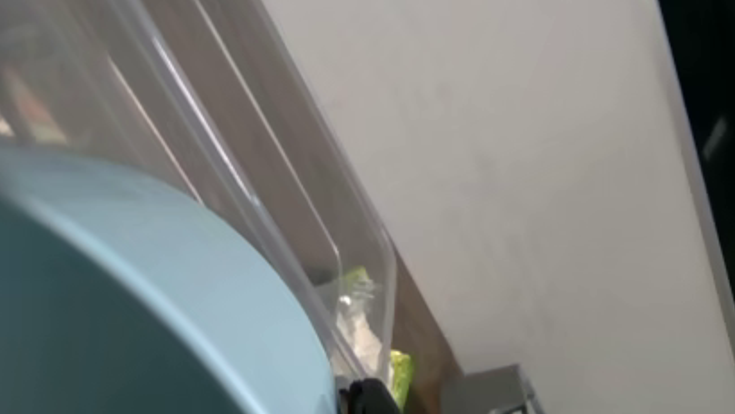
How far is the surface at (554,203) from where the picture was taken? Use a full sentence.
Seen from the camera, the surface at (554,203) lies at a depth of 28.3 in.

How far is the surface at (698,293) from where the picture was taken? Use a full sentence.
Seen from the camera, the surface at (698,293) lies at a depth of 30.8 in.

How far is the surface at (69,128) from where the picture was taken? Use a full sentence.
Seen from the camera, the surface at (69,128) lies at a depth of 11.0 in.

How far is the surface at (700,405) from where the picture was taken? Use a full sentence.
Seen from the camera, the surface at (700,405) lies at a depth of 34.8 in.

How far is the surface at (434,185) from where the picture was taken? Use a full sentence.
Seen from the camera, the surface at (434,185) lies at a depth of 28.0 in.

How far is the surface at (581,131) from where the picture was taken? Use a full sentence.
Seen from the camera, the surface at (581,131) lies at a depth of 26.5 in.

